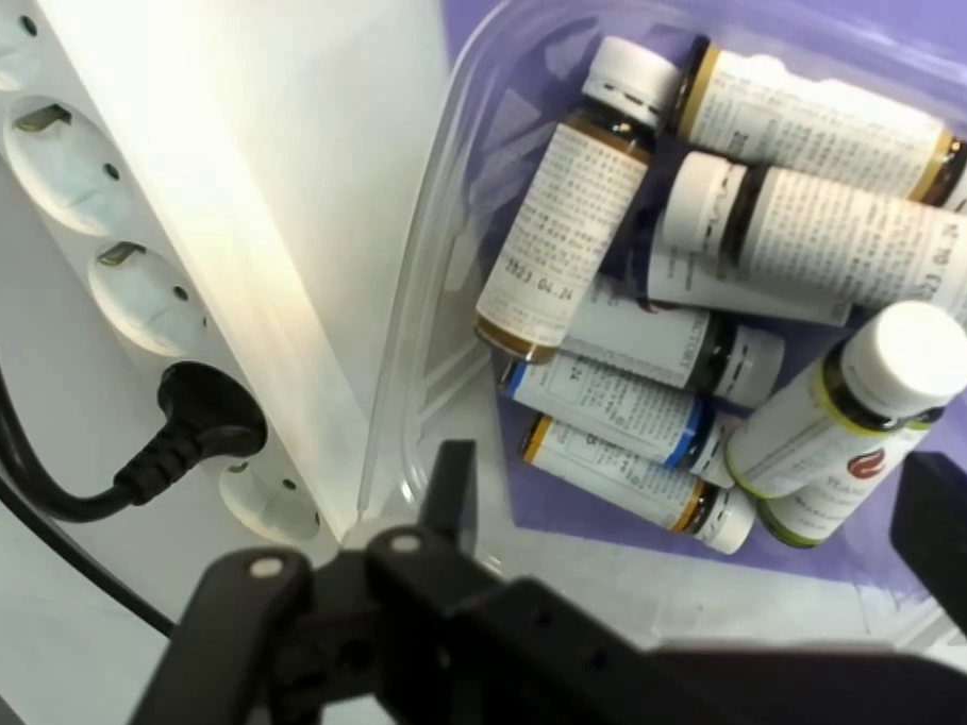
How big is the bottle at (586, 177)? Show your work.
True size ≈ 7.6 cm
Edge pixels: (504, 350), (648, 51)
Apparent size = √((648 - 504)² + (350 - 51)²) = 332 px
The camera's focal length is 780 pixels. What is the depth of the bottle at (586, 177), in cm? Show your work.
Distance from the camera = focal length × true size / apparent size = 780 × 7.6 / 332 = 17.9 cm
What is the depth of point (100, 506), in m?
0.214
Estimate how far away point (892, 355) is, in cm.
15.5
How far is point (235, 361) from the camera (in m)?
0.243
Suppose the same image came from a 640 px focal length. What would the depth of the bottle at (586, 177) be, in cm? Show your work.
Distance from the camera = focal length × true size / apparent size = 640 × 7.6 / 332 = 14.7 cm
